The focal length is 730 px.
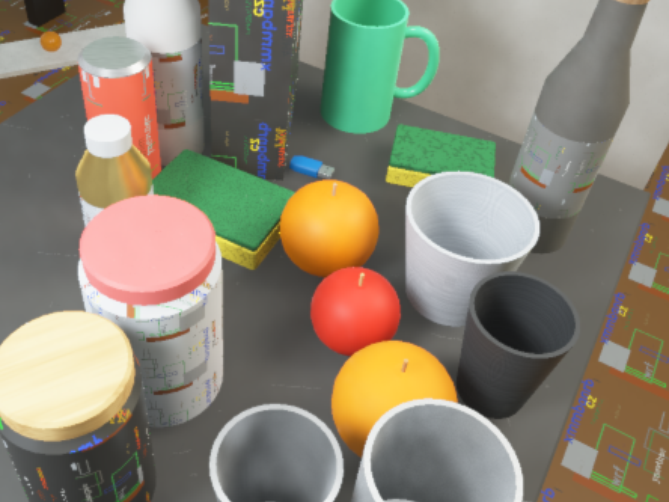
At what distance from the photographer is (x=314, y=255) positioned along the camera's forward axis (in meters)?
0.53

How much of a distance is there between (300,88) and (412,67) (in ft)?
1.10

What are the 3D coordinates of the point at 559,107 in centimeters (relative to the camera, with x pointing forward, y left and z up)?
(51.9, -15.8, 10.1)

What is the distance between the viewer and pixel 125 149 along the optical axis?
47.7 cm

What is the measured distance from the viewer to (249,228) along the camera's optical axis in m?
0.56

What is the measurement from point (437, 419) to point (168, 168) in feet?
1.07

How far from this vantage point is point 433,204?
0.55 m

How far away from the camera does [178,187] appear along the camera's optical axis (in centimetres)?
58.2

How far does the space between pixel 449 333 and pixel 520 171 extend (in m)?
0.14

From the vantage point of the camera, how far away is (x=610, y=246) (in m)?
0.63

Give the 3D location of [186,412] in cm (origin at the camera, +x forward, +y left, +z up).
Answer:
(45.7, 9.3, -10.1)

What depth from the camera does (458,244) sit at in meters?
0.58

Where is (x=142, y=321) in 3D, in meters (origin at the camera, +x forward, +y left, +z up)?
(0.382, 0.102, -0.037)

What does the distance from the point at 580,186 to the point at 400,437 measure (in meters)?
0.27

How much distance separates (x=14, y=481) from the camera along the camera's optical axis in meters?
0.43

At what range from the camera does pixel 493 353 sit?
44.2 centimetres
